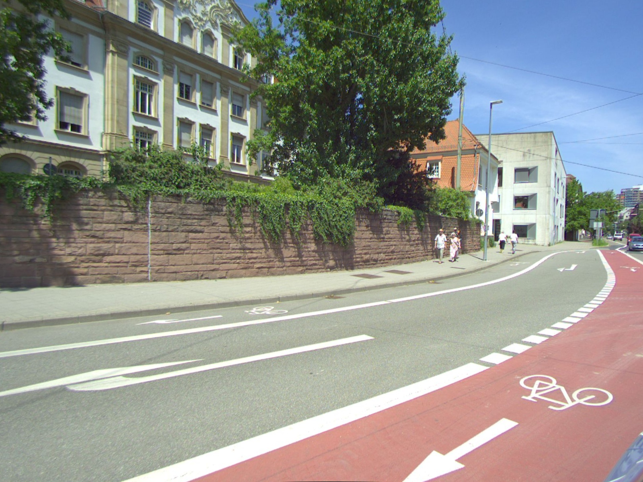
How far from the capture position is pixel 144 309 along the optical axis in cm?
772

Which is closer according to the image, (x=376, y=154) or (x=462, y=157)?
(x=376, y=154)

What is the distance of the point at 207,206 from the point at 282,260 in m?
2.96

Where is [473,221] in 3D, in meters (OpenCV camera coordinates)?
(10.81, -1.36, 28.00)

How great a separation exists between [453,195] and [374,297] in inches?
691

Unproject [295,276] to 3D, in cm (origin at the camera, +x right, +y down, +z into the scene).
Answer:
(-81, 107, 1258)

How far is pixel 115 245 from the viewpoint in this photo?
10.3m

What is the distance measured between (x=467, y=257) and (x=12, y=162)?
91.7ft

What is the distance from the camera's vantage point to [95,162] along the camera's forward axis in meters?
28.5

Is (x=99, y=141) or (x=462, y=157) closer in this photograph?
(x=99, y=141)

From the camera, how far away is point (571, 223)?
73.8 m

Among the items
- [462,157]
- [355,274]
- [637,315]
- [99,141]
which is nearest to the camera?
[637,315]

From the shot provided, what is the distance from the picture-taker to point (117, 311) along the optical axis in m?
7.43

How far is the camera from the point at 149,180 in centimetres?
1082

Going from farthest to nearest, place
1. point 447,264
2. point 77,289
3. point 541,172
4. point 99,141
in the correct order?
point 541,172
point 99,141
point 447,264
point 77,289

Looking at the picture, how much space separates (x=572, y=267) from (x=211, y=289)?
1691 cm

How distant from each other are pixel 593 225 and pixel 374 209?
234 ft

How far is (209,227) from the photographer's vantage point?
11.5 metres

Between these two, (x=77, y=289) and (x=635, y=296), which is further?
(x=635, y=296)

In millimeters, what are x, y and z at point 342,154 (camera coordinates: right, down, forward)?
(1037, -4130, 19639)

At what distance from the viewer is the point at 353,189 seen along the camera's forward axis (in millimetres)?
15376

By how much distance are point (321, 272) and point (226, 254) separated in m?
3.50

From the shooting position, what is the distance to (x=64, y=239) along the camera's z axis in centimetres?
978
